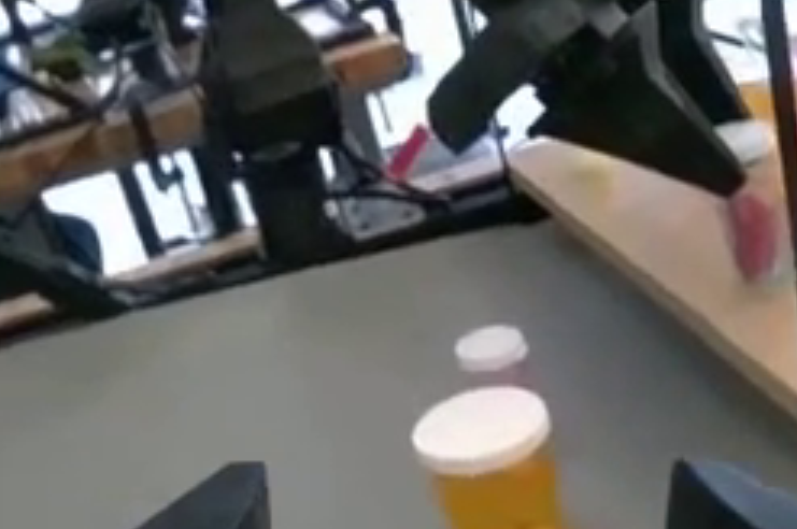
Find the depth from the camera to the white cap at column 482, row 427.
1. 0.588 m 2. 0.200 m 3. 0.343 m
3

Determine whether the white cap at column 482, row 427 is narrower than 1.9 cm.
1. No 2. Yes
1

